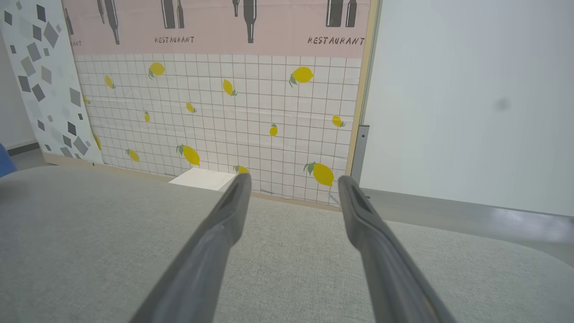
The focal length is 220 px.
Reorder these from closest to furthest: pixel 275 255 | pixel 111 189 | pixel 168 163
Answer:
1. pixel 275 255
2. pixel 111 189
3. pixel 168 163

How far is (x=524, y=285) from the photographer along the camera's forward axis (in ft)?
0.77

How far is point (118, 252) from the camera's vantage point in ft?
0.82

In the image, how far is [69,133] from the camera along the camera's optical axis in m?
1.16

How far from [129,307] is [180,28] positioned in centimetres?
88.9

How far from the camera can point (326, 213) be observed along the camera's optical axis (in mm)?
364

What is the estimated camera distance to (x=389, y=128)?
88.6 cm

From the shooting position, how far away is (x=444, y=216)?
96.3cm

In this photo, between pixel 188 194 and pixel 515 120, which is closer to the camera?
pixel 188 194

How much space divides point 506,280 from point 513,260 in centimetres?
5.6

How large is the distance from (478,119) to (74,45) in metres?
1.69

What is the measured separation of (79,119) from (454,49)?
1.68 meters

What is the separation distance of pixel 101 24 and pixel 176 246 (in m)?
1.09

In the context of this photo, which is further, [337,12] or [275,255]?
[337,12]

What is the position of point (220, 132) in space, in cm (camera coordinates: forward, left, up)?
(90.5, 26.7, 11.4)

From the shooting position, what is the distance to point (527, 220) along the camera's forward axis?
2.873ft

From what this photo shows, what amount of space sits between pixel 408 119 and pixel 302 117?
42.2 centimetres

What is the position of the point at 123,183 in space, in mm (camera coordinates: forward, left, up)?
(419, 312, -44)

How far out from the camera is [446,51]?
0.75m

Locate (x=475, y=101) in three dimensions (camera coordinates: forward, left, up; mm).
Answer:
(778, -678, 212)

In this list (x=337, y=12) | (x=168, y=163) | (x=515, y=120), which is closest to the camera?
(x=337, y=12)

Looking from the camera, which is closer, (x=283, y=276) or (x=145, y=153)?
(x=283, y=276)

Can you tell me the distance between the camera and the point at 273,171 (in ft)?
2.97
